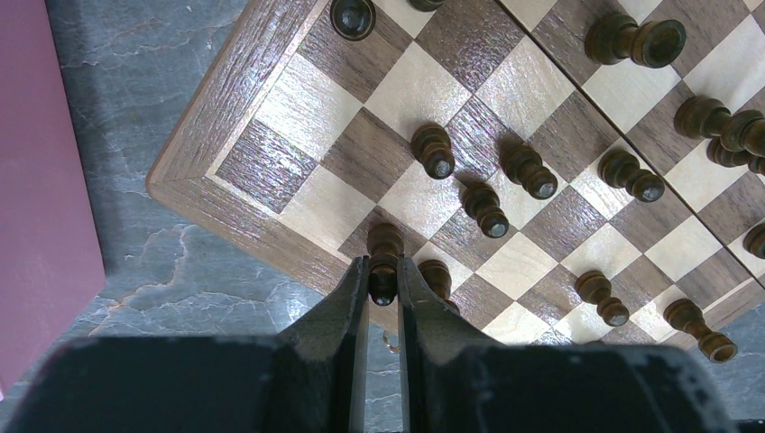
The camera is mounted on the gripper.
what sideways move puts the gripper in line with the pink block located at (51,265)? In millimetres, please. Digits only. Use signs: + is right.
-138

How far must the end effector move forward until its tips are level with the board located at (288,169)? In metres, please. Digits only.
0.036

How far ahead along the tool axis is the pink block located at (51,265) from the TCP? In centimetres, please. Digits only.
0.7

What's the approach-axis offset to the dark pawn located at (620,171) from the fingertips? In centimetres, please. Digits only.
3.4

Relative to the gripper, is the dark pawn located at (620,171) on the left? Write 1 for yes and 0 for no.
0

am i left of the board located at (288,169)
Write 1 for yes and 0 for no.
0

